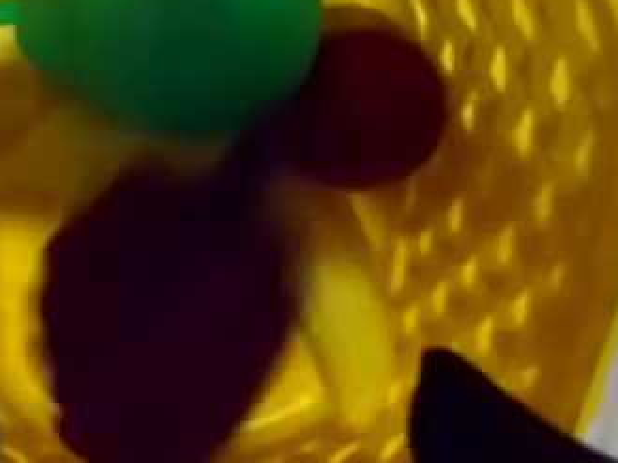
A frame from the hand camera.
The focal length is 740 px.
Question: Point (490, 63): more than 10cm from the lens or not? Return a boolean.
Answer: True

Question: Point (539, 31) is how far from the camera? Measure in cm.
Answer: 16.0

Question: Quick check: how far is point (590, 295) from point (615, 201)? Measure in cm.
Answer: 2.4

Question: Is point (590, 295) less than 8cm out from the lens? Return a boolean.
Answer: False

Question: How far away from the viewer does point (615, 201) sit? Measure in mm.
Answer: 152

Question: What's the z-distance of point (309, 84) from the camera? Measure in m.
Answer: 0.183

